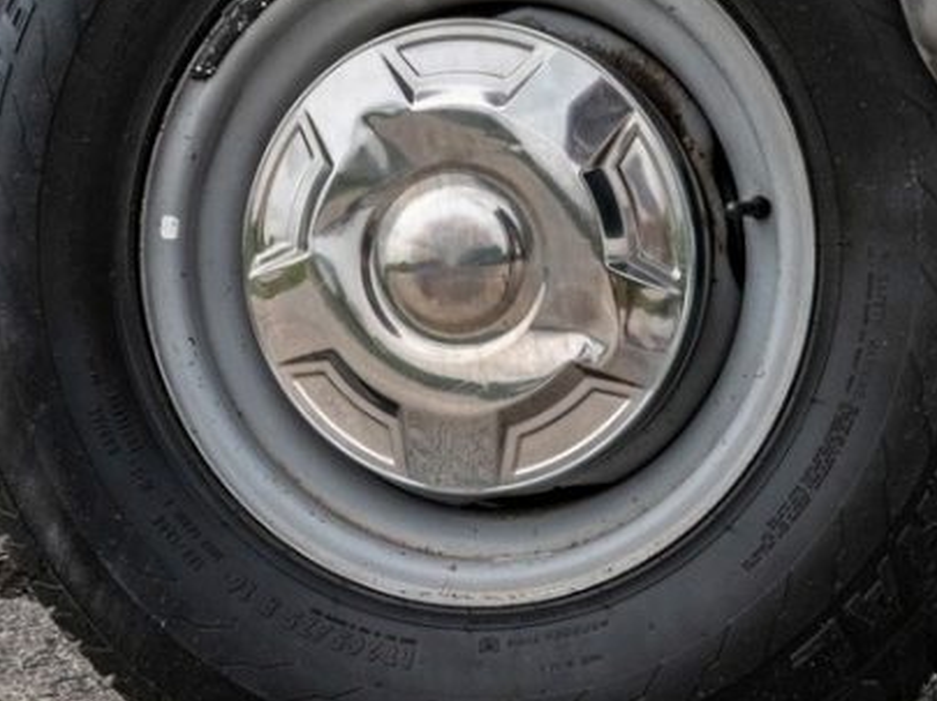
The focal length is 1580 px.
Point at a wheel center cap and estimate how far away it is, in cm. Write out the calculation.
Location: (470, 260)
Opposite edges: (438, 24), (507, 491)
Apparent size = √((507 - 438)² + (491 - 24)²) = 472 px
Physical size ≈ 29.4 cm
Distance from the camera = focal length × physical size / apparent size = 1580 × 29.4 / 472 = 98.4 cm
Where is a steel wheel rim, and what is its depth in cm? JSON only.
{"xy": [220, 195], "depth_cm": 105.1}
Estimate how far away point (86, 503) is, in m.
0.992
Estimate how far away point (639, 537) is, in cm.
94.4
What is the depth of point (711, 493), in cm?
92.9
